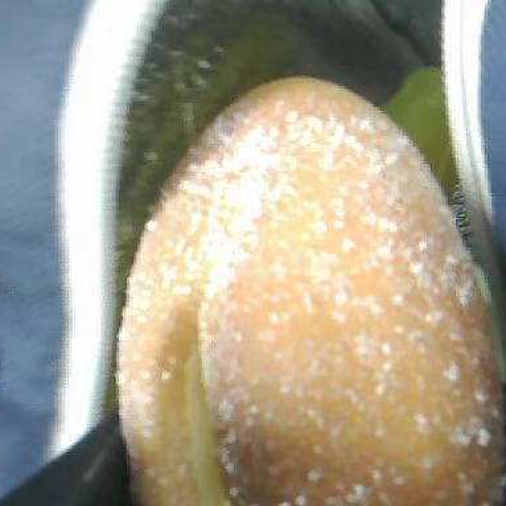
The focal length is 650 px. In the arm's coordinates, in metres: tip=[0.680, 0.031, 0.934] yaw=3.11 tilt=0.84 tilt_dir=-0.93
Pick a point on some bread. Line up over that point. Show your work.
Bread: at (311, 386)
Spot straight below the gripper: (320, 428)
Offset right in the image ≈ 0.023 m
Offset up in the image ≈ 0.006 m
Image right, in the arm's axes = (cos(yaw), sin(yaw)) = (cos(3.11), sin(3.11)) = (-1.000, 0.032)
Image up, in the arm's axes = (-sin(yaw), cos(yaw)) = (-0.032, -1.000)
Move = offset right * image right + offset up * image up = 0.023 * (-1.000, 0.032) + 0.006 * (-0.032, -1.000) = (-0.023, -0.005) m
Goal = tip + move = (0.680, 0.031) + (-0.023, -0.005) = (0.657, 0.026) m
Distance to move = sqrt((-0.023)^2 + (-0.005)^2) = 0.024 m
Lined up already (within 0.02 m)? 0.024 >= 0.02, so no
